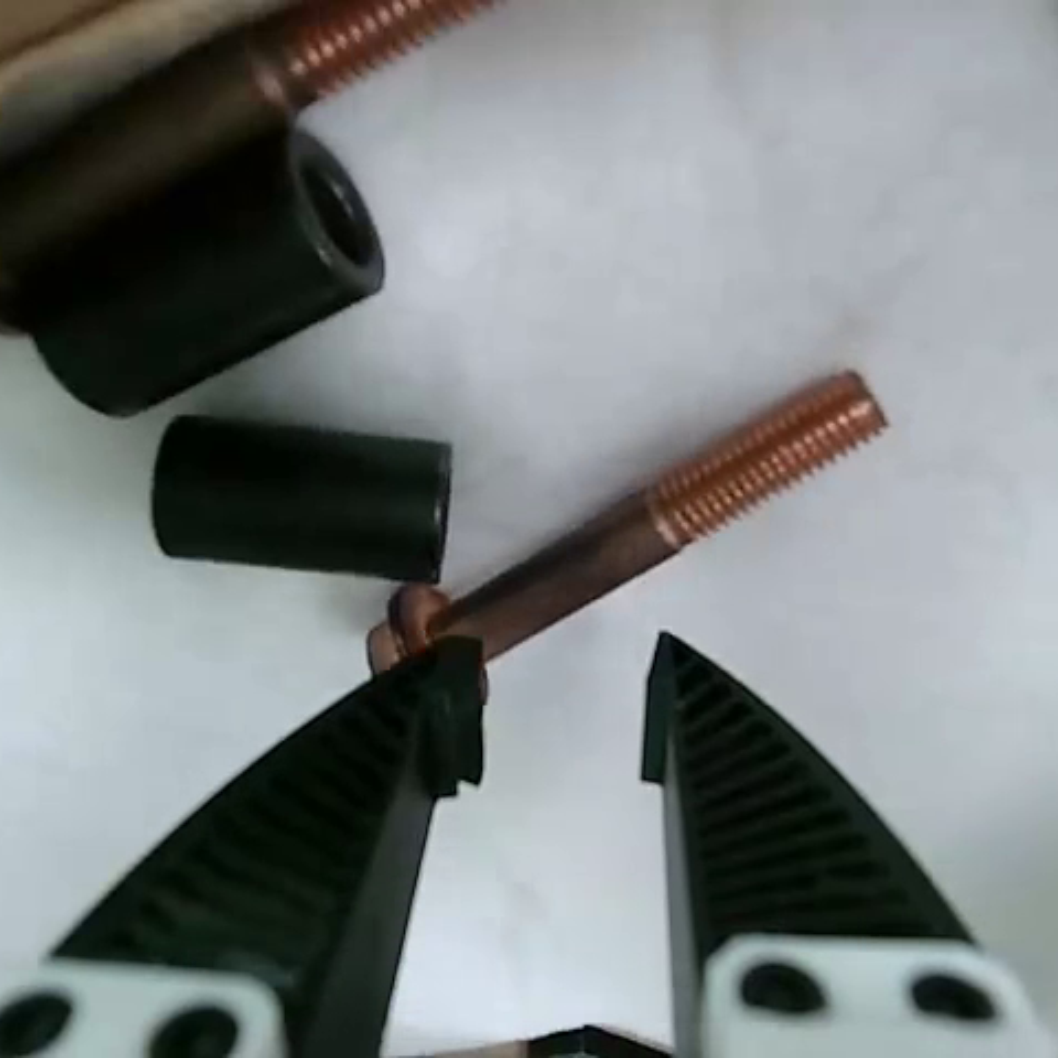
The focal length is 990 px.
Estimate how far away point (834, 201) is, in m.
0.115
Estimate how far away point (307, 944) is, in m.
0.083
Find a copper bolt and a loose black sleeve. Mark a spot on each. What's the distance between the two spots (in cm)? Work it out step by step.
Copper bolt: at (644, 525), depth ≈ 13.5 cm
Loose black sleeve: at (303, 501), depth ≈ 12.2 cm
Difference in the image plane ≈ 4.4 cm
Depth difference = 13.5 - 12.2 = 1.3 cm
Distance = √(difference in the image plane² + depth difference²) = √(4.4² + 1.3²) = 4.6 cm
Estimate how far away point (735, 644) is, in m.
0.159
